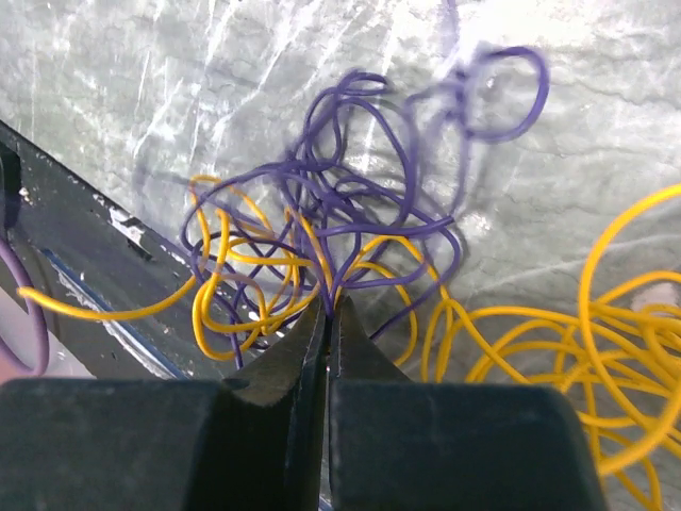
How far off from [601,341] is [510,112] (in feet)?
0.210

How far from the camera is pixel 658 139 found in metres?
0.094

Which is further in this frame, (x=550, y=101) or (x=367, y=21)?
(x=367, y=21)

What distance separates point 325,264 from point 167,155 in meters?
0.100

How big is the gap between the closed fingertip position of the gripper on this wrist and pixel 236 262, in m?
0.051

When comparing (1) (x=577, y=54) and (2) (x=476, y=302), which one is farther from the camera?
(2) (x=476, y=302)

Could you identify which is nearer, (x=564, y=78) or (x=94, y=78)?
(x=564, y=78)

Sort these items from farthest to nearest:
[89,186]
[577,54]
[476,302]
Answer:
[89,186]
[476,302]
[577,54]

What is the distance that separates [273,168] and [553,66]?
9.6 cm

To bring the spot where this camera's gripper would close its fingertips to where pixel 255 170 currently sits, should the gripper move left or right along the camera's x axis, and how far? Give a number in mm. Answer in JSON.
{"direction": "left", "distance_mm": 30}

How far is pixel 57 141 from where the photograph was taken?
0.786 feet

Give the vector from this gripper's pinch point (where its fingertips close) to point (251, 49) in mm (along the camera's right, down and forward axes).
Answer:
(-30, -93, 2)

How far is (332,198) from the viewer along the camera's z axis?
5.51 inches

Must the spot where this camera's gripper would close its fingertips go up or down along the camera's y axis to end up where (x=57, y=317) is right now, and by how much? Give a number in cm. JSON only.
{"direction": "down", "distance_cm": 2.4}

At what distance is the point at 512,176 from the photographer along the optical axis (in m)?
0.112

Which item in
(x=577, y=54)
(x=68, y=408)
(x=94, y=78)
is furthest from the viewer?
(x=94, y=78)

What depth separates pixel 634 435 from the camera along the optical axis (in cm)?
10.9

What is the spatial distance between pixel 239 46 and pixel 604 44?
0.389ft

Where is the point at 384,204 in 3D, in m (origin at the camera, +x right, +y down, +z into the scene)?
(0.011, -0.016, 0.134)

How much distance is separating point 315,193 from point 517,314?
7.6cm

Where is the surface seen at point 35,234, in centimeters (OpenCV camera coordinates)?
(-20.7, -1.2, 27.3)

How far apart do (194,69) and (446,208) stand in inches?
4.69

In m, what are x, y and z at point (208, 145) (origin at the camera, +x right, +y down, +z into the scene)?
(-0.058, -0.045, 0.173)

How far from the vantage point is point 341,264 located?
14.7 cm

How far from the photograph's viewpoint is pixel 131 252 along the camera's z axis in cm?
22.0

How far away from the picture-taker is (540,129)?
107 millimetres

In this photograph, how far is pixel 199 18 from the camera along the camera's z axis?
0.530 feet
